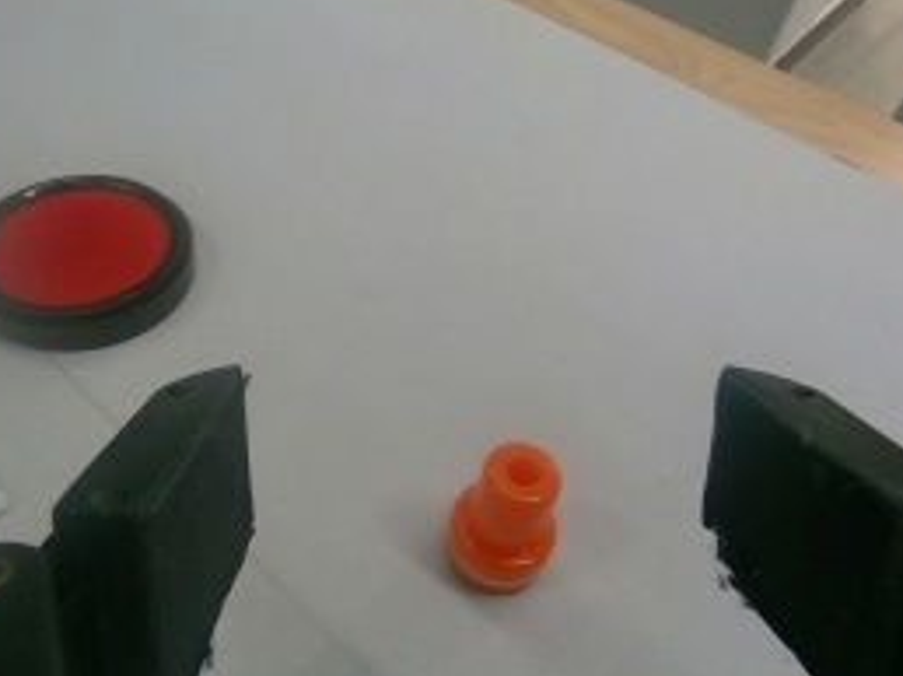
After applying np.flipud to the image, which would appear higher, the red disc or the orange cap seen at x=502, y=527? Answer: the orange cap
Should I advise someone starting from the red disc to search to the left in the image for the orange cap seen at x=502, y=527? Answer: no
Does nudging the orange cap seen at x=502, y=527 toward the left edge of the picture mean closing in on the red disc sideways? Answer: yes
